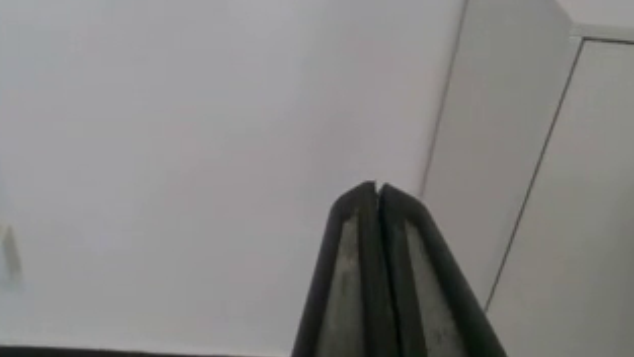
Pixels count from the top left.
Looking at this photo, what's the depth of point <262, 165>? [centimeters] ~73.0 cm
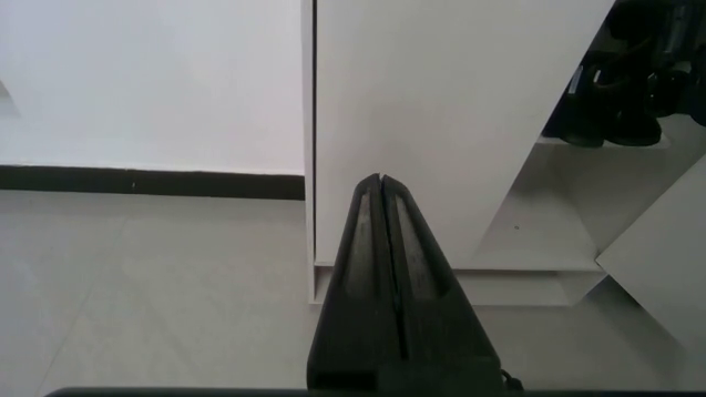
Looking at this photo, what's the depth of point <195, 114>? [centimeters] ~57.8 cm
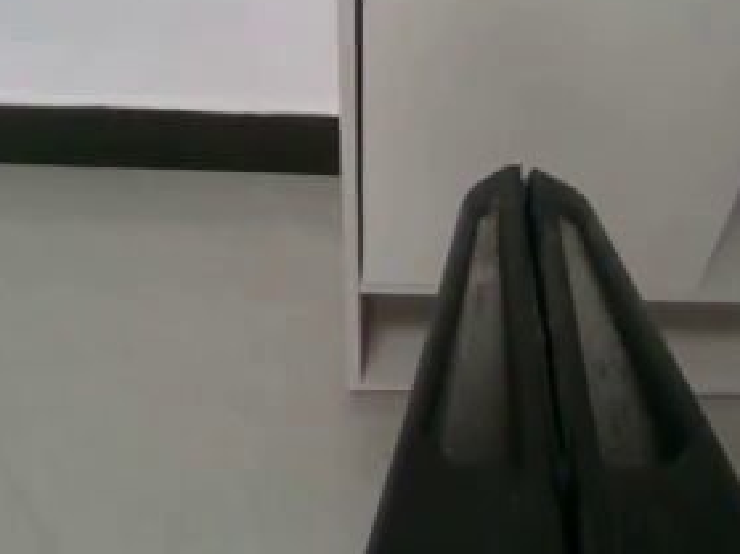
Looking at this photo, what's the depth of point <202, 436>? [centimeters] ~61.3 cm
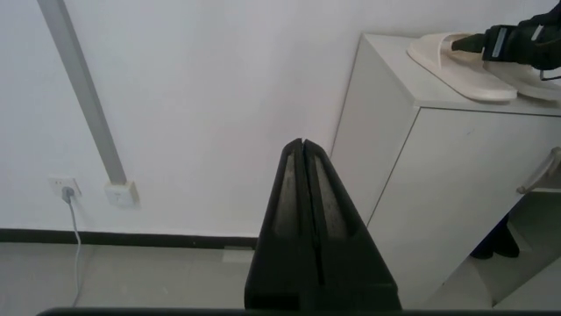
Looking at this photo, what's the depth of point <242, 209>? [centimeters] ~77.2 cm
